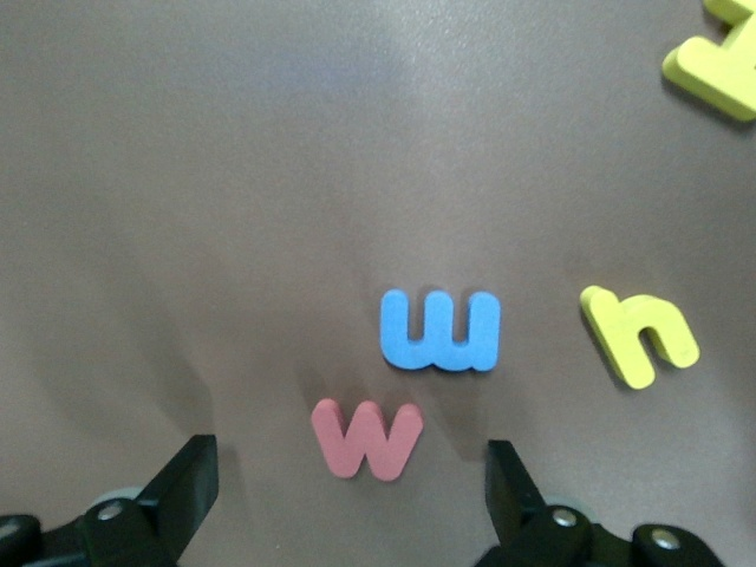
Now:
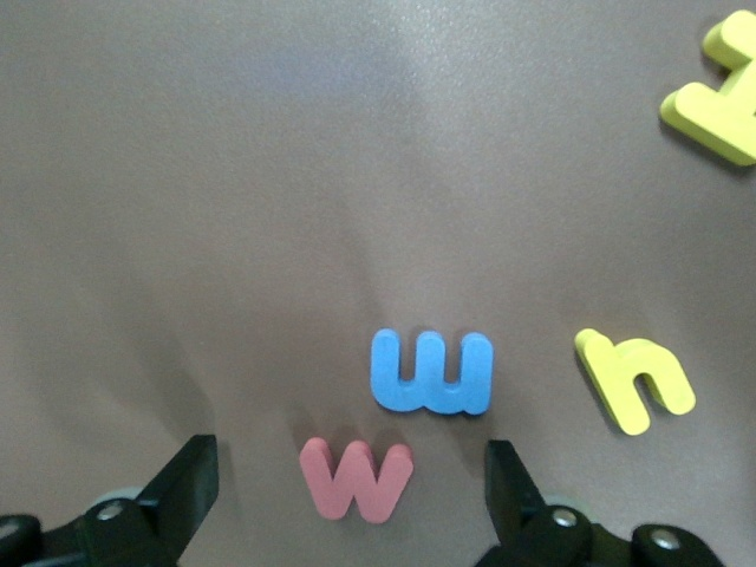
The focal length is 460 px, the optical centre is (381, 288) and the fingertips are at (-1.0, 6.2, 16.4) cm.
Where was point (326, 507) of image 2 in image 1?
[338, 465]
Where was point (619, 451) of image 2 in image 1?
[624, 407]
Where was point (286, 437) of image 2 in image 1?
[297, 397]
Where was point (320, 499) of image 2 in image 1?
[332, 457]
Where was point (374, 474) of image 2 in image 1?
[385, 433]
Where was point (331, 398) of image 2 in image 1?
[341, 359]
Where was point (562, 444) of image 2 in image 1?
[568, 401]
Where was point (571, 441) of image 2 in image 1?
[577, 397]
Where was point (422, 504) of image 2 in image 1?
[431, 463]
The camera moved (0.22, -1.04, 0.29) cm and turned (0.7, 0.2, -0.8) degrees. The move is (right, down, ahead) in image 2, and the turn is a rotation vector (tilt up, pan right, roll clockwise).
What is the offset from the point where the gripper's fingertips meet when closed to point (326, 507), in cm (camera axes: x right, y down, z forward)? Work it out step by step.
Same point in image 1: (338, 465)
Lens distortion: small
With the camera's turn undone = (338, 465) rotated by (-0.7, -0.2, 0.8) degrees = (334, 471)
Shift in y = 471 - 507 = -36 px
Pixels from centre = 471 - 288 = 183 px
Depth = (focal length * move down - pixels from centre * move ahead) / shift = (460 * (-1.04) - 183 * 0.29) / (-36) = (-478.4 - 53.07) / (-36) = -531.47 / (-36) = 14.8 cm
Right of the camera = (x - centre x) * depth / focal length = (326 - 381) * 14.8 / 460 = -1.8 cm
Down from the camera = (y - centre y) * depth / focal length = (507 - 288) * 14.8 / 460 = 7.0 cm
From the fingertips = (right, down, depth) - fingertips = (-1.8, 7.0, 14.8) - (-1.0, 6.2, 16.4) = (-0.8, 0.8, -1.6) cm
Between the fingers? yes
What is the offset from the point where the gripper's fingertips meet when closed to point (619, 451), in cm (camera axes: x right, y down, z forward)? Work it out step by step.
Same point in image 1: (624, 407)
Lens distortion: small
With the camera's turn undone = (624, 407) rotated by (-0.7, -0.2, 0.8) degrees = (621, 416)
Shift in y = 416 - 451 = -35 px
Pixels from centre = 416 - 288 = 128 px
Depth = (focal length * move down - pixels from centre * move ahead) / shift = (460 * (-1.04) - 128 * 0.29) / (-35) = (-478.4 - 37.12) / (-35) = -515.52 / (-35) = 14.7 cm
Right of the camera = (x - centre x) * depth / focal length = (619 - 381) * 14.7 / 460 = 7.6 cm
Down from the camera = (y - centre y) * depth / focal length = (451 - 288) * 14.7 / 460 = 5.2 cm
From the fingertips = (right, down, depth) - fingertips = (7.6, 5.2, 14.7) - (-1.0, 6.2, 16.4) = (8.6, -1.0, -1.7) cm
Between the fingers? no
